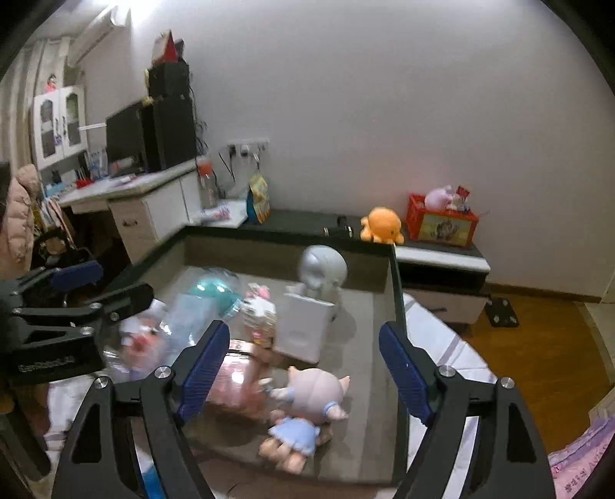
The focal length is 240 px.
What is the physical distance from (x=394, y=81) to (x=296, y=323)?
1145 mm

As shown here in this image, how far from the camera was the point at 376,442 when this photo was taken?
0.128 meters

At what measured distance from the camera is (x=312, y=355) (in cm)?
17.7

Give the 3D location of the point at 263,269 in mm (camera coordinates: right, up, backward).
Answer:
(-49, -8, -294)

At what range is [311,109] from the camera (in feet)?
3.132

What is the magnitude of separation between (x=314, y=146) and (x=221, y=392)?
3.737 feet

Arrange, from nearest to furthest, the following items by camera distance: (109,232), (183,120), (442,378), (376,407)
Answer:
1. (442,378)
2. (376,407)
3. (183,120)
4. (109,232)

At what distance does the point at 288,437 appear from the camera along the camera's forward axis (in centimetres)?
11.3

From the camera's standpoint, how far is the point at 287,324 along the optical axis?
0.187 m

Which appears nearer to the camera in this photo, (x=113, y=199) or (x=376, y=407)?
(x=376, y=407)

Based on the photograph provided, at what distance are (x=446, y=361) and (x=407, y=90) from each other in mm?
1133

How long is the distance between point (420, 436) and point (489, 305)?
57.09 inches

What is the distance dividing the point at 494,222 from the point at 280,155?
4.109 ft

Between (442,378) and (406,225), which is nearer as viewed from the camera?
(442,378)

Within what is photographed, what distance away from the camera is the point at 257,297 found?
20.0 cm

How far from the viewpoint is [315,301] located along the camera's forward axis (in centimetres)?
18.5

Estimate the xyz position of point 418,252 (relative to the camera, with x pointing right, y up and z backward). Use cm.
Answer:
(47.6, 4.4, -90.1)

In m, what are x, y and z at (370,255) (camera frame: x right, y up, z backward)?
(0.076, 0.009, -0.260)

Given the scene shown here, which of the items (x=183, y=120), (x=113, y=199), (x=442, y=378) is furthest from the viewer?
(x=183, y=120)

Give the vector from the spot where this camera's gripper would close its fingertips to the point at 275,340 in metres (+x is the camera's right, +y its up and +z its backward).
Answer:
(-0.024, -0.027, -0.058)

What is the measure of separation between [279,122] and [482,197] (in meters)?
1.131

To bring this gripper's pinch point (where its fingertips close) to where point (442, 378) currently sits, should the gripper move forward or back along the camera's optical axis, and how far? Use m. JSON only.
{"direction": "back", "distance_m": 0.064}

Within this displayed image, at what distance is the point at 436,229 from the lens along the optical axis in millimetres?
932

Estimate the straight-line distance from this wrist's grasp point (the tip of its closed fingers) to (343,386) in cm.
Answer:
6.0

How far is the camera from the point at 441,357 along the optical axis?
183 millimetres

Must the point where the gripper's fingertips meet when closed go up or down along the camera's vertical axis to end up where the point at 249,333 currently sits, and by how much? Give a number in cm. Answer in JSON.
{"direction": "down", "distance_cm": 2.1}

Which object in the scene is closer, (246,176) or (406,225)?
(406,225)
